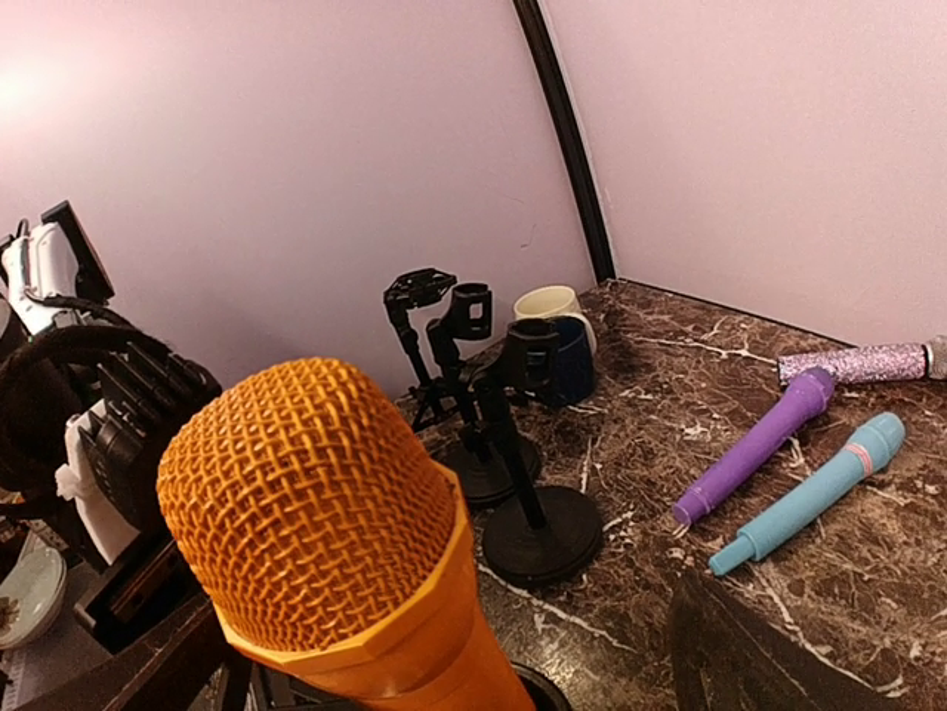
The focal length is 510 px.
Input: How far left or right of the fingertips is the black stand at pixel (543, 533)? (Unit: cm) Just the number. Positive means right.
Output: 7.4
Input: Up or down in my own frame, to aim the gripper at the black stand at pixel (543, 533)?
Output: down
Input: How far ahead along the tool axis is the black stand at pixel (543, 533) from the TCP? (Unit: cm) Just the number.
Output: 26.3
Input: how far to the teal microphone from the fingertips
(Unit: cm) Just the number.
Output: 44.1
